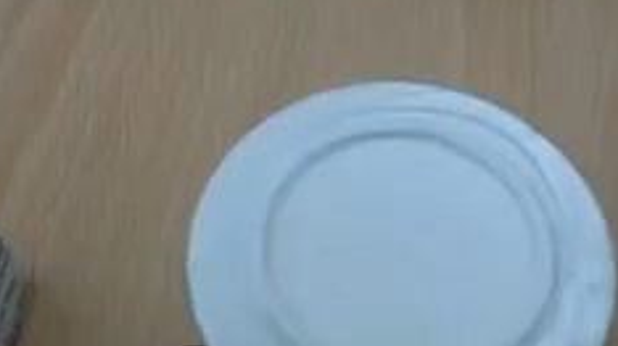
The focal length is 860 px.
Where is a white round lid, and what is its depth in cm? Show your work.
Position in the image: (400, 265)
Edges: (188, 270), (614, 270)
Apparent size = 614 - 188 = 426 px
Actual size ~ 4.2 cm
Distance = focal length * actual size / apparent size = 860 * 4.2 / 426 = 8.5 cm
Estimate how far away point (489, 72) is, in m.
0.222
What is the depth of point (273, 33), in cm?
22.4
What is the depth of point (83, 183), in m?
0.209
